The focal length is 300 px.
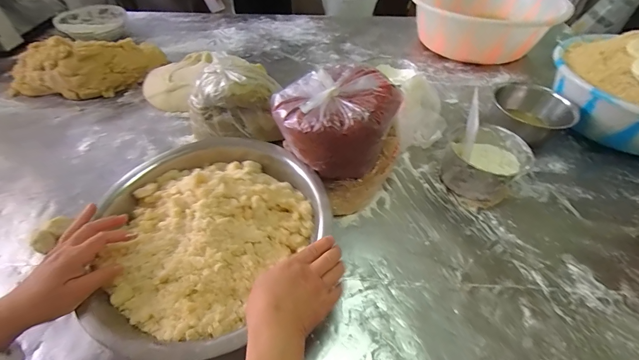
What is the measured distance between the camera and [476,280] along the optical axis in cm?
49.3

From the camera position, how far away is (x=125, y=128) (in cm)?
76.0

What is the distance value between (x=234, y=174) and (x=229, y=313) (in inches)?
8.82

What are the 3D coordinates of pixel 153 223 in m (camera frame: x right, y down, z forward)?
(-0.270, 0.071, 0.482)

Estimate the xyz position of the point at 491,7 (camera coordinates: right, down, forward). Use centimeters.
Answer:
(65.4, -65.7, 112.7)

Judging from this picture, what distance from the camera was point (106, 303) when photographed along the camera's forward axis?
15.53 inches

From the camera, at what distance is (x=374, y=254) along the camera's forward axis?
524mm

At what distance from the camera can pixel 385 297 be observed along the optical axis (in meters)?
0.476

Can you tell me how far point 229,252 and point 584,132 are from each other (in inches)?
33.42

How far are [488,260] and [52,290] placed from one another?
63.0 centimetres

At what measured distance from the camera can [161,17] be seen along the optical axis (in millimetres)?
1201

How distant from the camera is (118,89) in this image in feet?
2.842

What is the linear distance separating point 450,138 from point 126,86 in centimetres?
90.1

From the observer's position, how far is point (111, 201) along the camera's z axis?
468 millimetres

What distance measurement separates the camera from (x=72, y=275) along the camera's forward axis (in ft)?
1.196

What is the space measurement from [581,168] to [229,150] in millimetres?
768

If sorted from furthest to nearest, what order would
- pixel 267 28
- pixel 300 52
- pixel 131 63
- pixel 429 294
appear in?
pixel 267 28 > pixel 300 52 > pixel 131 63 > pixel 429 294

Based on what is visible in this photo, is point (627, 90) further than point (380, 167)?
Yes

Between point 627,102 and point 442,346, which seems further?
point 627,102

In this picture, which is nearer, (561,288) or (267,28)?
(561,288)

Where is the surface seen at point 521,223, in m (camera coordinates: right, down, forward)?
(0.387, 0.083, 0.568)

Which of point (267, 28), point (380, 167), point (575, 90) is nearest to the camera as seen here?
point (380, 167)

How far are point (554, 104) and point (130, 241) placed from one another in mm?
917
